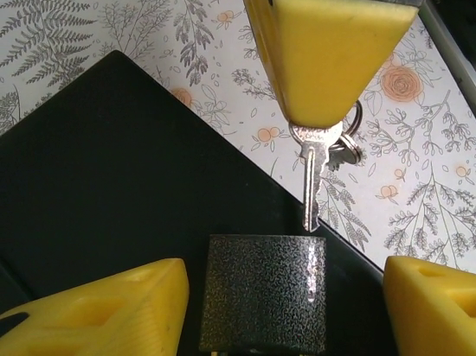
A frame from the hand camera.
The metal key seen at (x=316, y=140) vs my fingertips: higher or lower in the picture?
higher
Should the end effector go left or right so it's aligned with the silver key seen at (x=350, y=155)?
right
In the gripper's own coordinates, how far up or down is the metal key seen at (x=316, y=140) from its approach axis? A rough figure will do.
up by 3 cm
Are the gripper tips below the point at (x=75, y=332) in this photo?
no
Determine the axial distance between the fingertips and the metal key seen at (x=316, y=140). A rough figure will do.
2 cm
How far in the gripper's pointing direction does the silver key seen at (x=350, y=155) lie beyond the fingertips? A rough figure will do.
3 cm
